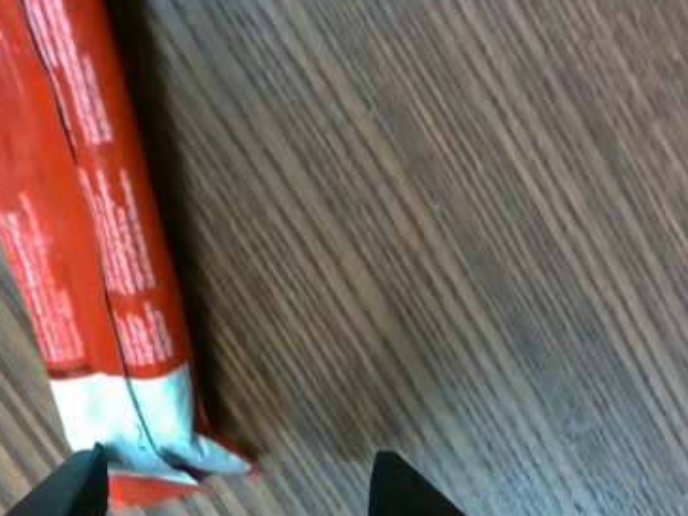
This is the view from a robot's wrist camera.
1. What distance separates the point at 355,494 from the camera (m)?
It's about 0.108 metres away.
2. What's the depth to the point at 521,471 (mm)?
It's 107 millimetres away.
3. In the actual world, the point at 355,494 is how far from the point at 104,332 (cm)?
approx 5.2 centimetres
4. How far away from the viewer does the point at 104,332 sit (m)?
It's 0.092 metres away.
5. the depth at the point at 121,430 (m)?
Estimated at 0.097 metres.
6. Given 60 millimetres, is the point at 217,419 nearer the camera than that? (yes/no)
No
